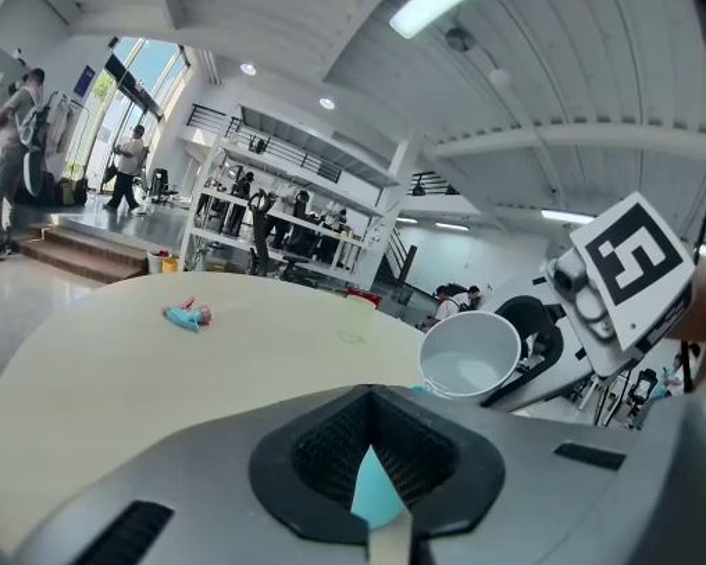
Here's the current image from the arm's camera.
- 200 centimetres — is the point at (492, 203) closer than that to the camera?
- no
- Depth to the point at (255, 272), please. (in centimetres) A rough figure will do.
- 150 centimetres
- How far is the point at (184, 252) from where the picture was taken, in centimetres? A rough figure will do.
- 159 centimetres
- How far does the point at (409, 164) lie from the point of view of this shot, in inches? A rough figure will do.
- 106 inches
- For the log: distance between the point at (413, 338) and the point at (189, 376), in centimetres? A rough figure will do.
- 63 centimetres
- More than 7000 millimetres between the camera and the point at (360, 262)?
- no
